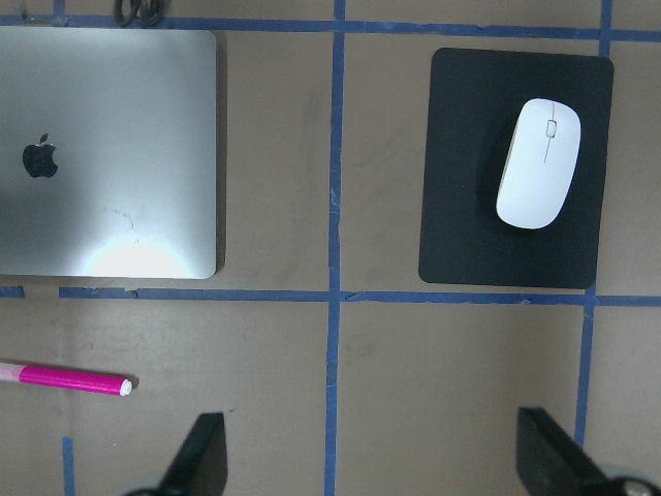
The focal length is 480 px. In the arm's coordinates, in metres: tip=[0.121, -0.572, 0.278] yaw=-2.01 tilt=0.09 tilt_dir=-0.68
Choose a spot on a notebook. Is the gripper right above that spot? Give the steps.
Notebook: pixel (108, 185)
Spot straight below the gripper: (340, 303)
Gap right in the image ≈ -0.201 m
Gap up in the image ≈ 0.111 m
Image right, in the arm's axes = (cos(yaw), sin(yaw)) = (cos(-2.01), sin(-2.01)) = (-0.425, -0.905)
Image up, in the arm's axes = (-sin(yaw), cos(yaw)) = (0.905, -0.425)
Move = gap right × image right + gap up × image up = -0.201 × (-0.425, -0.905) + 0.111 × (0.905, -0.425) = (0.186, 0.135) m
Goal = tip + move = (0.121, -0.572) + (0.186, 0.135) = (0.307, -0.437) m
Distance to move = √(0.186² + 0.135²) = 0.230 m
Lined up (within 0.02 m)? 0.230 ≥ 0.02, so no
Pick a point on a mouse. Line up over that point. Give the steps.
Mouse: pixel (540, 164)
Spot straight below the gripper: (340, 303)
Gap right in the image ≈ 0.174 m
Gap up in the image ≈ 0.118 m
Image right, in the arm's axes = (cos(yaw), sin(yaw)) = (cos(-2.01), sin(-2.01)) = (-0.425, -0.905)
Image up, in the arm's axes = (-sin(yaw), cos(yaw)) = (0.905, -0.425)
Move = gap right × image right + gap up × image up = 0.174 × (-0.425, -0.905) + 0.118 × (0.905, -0.425) = (0.033, -0.208) m
Goal = tip + move = (0.121, -0.572) + (0.033, -0.208) = (0.154, -0.780) m
Distance to move = √(0.033² + (-0.208)²) = 0.211 m
Already lined up (within 0.02 m)? 0.211 ≥ 0.02, so no
